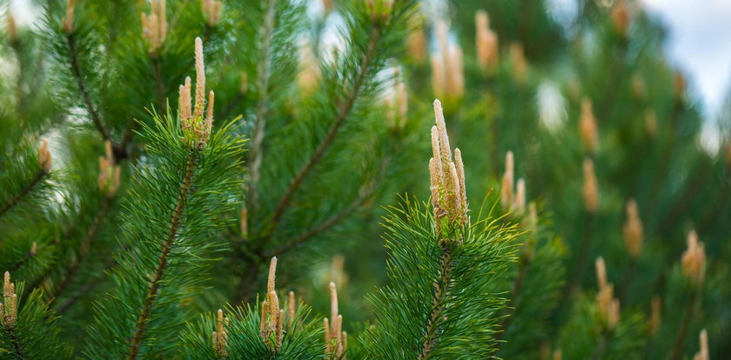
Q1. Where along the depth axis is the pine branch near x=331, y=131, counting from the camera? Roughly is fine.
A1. about 106 centimetres

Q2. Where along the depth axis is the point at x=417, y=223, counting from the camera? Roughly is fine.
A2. about 80 centimetres

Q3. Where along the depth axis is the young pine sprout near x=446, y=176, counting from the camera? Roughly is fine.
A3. about 77 centimetres

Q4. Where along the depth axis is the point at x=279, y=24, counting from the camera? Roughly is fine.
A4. about 110 centimetres

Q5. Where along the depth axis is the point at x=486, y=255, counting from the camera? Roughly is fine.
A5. about 79 centimetres

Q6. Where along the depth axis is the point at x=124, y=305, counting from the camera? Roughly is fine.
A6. about 85 centimetres

